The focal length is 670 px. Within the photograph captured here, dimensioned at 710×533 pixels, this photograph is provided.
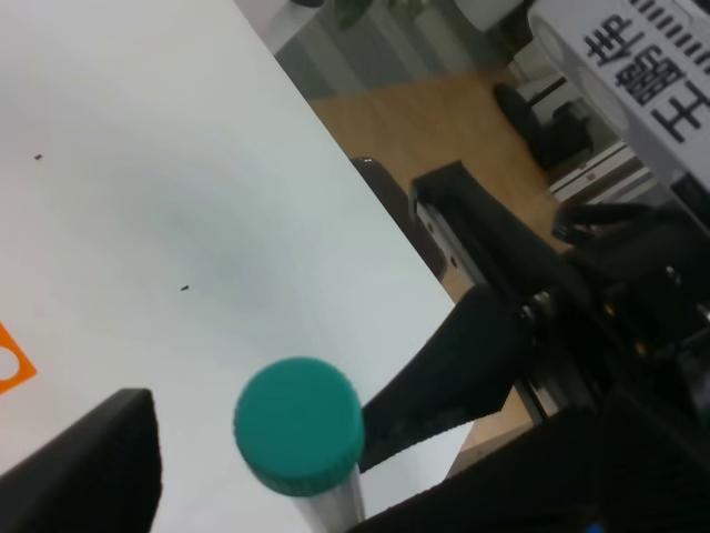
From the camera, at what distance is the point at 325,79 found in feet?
8.197

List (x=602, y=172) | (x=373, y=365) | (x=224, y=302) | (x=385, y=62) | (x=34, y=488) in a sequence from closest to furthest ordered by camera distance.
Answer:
1. (x=34, y=488)
2. (x=224, y=302)
3. (x=373, y=365)
4. (x=385, y=62)
5. (x=602, y=172)

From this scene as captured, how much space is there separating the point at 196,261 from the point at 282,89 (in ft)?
0.735

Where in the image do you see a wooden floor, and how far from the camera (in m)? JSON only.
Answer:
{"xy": [444, 123], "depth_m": 3.057}

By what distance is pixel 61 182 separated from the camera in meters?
0.361

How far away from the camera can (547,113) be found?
427.9 centimetres

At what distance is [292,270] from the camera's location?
47.1 cm

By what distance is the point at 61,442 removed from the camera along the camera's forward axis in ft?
0.325

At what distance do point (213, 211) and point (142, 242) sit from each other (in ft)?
0.219

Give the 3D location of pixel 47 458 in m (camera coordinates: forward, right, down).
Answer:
(0.095, -0.044, 0.026)

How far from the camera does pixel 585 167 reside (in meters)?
4.075

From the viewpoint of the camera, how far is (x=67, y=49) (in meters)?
0.411

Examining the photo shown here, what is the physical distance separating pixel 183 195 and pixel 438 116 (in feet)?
8.986

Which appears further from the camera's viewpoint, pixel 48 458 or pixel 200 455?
pixel 200 455

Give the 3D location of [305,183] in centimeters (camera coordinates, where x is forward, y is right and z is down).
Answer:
(53.2, -4.4, -6.8)

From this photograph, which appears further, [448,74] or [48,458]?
[448,74]

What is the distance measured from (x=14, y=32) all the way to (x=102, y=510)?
37.0 centimetres

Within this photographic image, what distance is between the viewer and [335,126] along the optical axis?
2.385 meters
